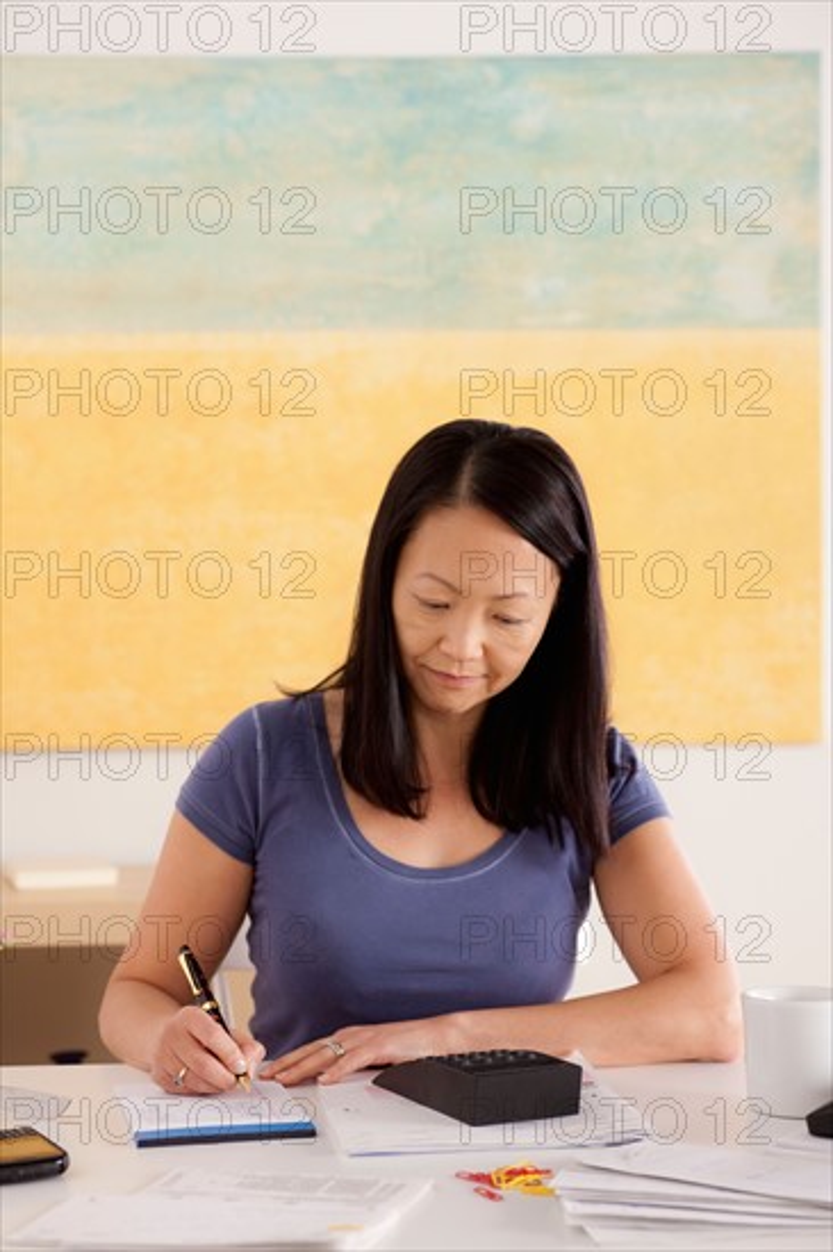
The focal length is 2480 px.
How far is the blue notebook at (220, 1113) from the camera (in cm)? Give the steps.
Endpoints: (130, 1119), (314, 1109)
True size ≈ 14.9 cm
Apparent size = √((314 − 130)² + (1119 − 1109)²) = 184 px
Distance from the camera = focal length × true size ÷ apparent size = 2480 × 14.9 ÷ 184 = 200.8 cm
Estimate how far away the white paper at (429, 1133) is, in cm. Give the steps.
Endpoints: (318, 1119), (635, 1106)
True size ≈ 25.1 cm
Apparent size = √((635 − 318)² + (1119 − 1106)²) = 317 px
Distance from the camera = focal length × true size ÷ apparent size = 2480 × 25.1 ÷ 317 = 196.4 cm
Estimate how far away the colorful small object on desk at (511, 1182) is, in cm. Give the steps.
Endpoints: (457, 1178), (553, 1172)
True size ≈ 7.1 cm
Apparent size = √((553 − 457)² + (1178 − 1172)²) = 96 px
Distance from the camera = focal length × true size ÷ apparent size = 2480 × 7.1 ÷ 96 = 183.4 cm
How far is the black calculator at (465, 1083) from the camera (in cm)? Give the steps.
Endpoints: (376, 1086), (582, 1068)
True size ≈ 16.5 cm
Apparent size = √((582 − 376)² + (1086 − 1068)²) = 207 px
Distance from the camera = focal length × true size ÷ apparent size = 2480 × 16.5 ÷ 207 = 197.7 cm
